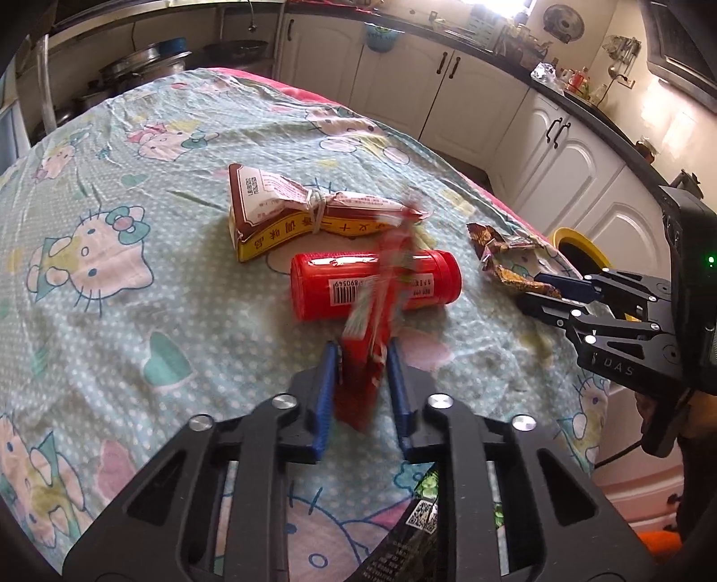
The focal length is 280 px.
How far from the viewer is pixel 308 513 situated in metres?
0.084

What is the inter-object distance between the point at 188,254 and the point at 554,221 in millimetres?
973

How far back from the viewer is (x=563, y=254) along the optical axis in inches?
15.98

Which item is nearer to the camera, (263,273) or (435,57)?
(263,273)

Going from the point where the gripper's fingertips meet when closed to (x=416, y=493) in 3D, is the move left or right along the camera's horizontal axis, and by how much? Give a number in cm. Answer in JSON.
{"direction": "right", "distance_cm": 2.6}

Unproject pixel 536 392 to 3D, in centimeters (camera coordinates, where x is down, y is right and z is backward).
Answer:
(7.0, 11.5, -14.2)

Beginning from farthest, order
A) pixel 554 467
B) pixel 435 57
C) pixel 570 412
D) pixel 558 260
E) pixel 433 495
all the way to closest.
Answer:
pixel 435 57, pixel 558 260, pixel 570 412, pixel 433 495, pixel 554 467

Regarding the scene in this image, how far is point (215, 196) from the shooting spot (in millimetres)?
168

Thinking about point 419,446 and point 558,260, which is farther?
point 558,260

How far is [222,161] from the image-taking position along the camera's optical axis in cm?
19.2

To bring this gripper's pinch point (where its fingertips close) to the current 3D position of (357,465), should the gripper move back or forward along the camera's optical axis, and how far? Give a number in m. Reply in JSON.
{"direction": "back", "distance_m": 0.029}

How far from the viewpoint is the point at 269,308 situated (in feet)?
0.439

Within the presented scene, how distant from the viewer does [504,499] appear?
0.050m

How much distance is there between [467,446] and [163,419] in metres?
0.119

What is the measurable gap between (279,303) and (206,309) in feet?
0.127

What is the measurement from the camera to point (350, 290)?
0.124 meters

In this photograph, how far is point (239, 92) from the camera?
286mm

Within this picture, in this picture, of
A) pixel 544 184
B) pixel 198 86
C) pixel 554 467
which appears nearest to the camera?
pixel 554 467

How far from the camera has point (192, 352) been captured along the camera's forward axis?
110 millimetres

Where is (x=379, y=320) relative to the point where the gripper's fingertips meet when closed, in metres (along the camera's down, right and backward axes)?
(-0.021, 0.009, 0.025)

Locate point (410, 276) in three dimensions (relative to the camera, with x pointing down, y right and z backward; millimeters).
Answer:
(-3, 23, -118)

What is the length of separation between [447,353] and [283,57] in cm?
155.5

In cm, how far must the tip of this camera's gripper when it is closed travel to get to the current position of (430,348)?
4.1

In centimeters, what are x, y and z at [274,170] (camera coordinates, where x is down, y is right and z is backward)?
(-8.9, -6.5, -19.5)

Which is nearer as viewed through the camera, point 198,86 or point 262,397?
point 262,397

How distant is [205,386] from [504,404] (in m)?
0.158

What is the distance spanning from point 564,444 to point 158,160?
0.387 meters
